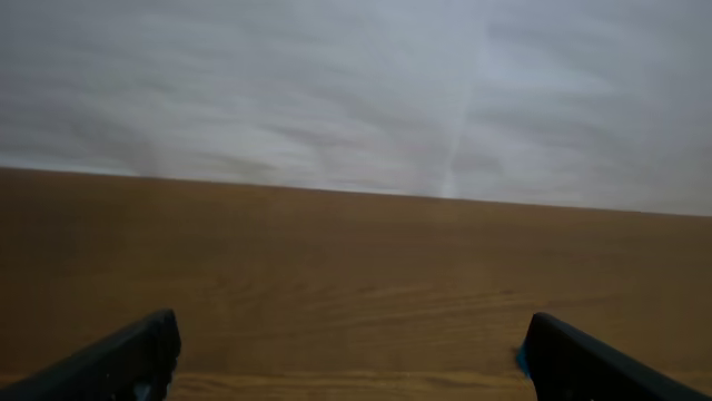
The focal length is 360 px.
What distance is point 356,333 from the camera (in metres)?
0.379

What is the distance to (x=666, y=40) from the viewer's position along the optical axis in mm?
589

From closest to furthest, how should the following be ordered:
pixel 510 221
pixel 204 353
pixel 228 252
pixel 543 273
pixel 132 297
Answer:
pixel 204 353 < pixel 132 297 < pixel 228 252 < pixel 543 273 < pixel 510 221

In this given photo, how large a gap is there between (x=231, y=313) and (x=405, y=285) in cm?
21.0

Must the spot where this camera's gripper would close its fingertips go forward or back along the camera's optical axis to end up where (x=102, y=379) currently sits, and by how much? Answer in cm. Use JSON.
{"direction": "back", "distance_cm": 2.4}

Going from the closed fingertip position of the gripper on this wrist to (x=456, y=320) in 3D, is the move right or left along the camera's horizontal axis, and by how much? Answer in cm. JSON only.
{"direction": "right", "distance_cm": 12.5}

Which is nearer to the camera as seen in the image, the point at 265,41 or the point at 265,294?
the point at 265,294

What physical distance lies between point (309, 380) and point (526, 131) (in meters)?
0.562

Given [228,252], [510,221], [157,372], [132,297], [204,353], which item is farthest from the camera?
[510,221]

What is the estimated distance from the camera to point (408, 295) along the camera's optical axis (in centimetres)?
44.1

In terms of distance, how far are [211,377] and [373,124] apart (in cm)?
45.1

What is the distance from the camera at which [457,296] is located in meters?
0.450

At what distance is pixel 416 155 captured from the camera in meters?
0.656

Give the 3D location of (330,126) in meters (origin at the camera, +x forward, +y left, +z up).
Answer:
(0.618, 0.029, 0.128)

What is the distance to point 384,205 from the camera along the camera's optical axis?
0.644 m

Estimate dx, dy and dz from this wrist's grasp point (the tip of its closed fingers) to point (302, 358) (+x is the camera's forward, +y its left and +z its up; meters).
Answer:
(0.248, 0.044, -0.114)

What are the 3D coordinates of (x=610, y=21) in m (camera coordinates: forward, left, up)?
(0.569, -0.417, 0.286)

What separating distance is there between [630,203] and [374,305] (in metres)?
0.654

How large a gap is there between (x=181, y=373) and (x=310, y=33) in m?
0.474

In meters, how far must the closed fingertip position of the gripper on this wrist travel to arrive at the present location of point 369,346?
0.293

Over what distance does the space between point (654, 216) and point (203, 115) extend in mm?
909

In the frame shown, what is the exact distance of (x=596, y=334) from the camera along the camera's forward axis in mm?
420

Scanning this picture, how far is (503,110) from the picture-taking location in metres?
0.628

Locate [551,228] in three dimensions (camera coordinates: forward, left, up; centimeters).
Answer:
(64.1, -36.3, -4.9)

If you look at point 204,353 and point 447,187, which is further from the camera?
point 447,187

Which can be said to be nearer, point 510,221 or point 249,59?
point 249,59

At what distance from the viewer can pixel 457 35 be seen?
56.3 centimetres
